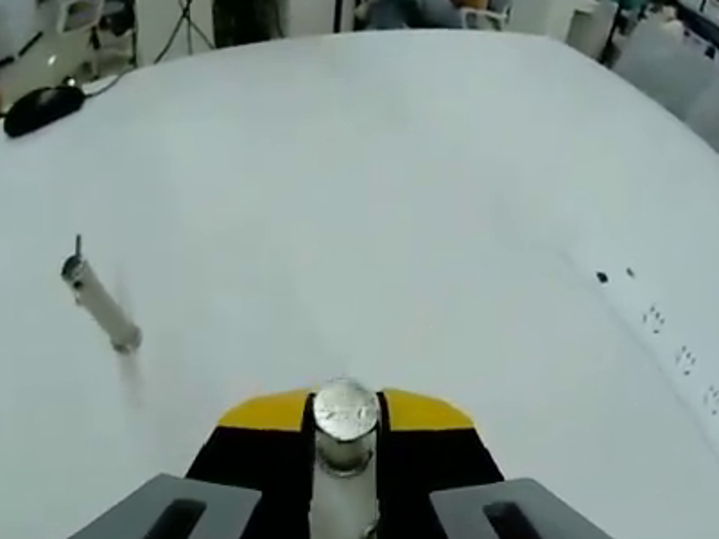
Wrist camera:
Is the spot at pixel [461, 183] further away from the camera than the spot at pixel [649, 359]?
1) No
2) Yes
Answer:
2)
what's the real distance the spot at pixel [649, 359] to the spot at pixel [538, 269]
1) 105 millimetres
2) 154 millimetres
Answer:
1)
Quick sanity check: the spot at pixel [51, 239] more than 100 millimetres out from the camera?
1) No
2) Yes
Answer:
2)
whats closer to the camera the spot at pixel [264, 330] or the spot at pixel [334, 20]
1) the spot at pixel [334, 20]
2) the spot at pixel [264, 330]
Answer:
2)
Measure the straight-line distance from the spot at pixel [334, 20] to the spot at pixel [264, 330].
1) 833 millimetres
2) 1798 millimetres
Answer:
2)
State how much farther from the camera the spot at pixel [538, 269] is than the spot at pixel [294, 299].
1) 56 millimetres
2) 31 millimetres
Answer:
2)
